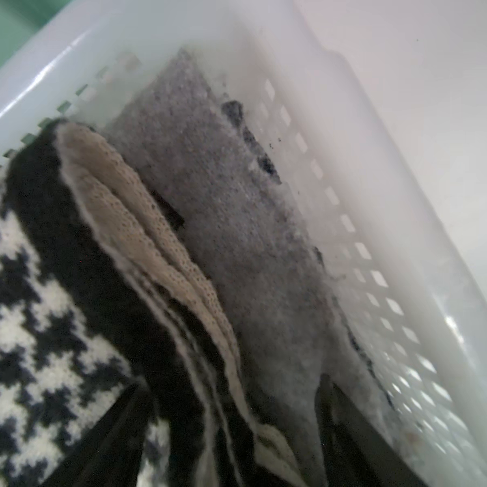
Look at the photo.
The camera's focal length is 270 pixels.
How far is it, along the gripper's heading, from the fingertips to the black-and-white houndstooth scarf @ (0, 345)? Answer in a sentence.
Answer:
Along where the gripper points, the separation between its tips and the black-and-white houndstooth scarf @ (0, 345) is 1.2 cm.
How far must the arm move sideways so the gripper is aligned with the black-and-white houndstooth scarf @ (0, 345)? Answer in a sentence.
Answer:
The lateral shift required before the jaws line up with the black-and-white houndstooth scarf @ (0, 345) is 8.7 cm left.
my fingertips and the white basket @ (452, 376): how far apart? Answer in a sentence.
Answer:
The distance from the fingertips to the white basket @ (452, 376) is 6.7 cm.
